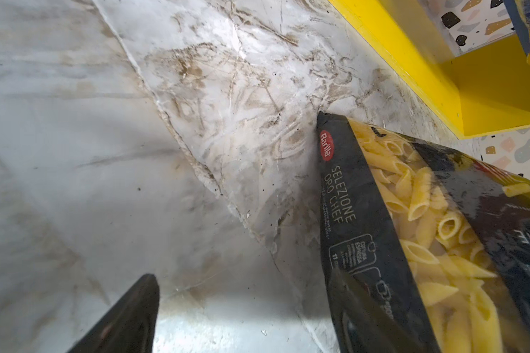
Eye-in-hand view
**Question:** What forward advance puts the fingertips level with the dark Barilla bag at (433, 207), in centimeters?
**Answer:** 6.8 centimeters

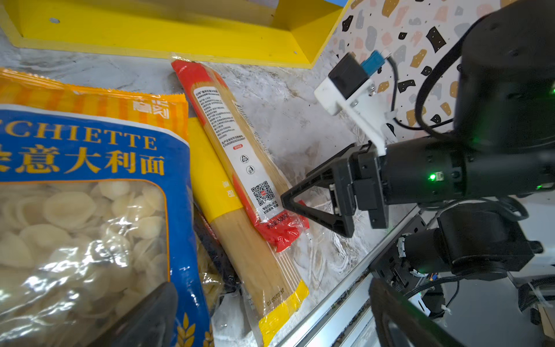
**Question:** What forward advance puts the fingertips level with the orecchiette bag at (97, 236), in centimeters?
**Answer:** 3.1 centimeters

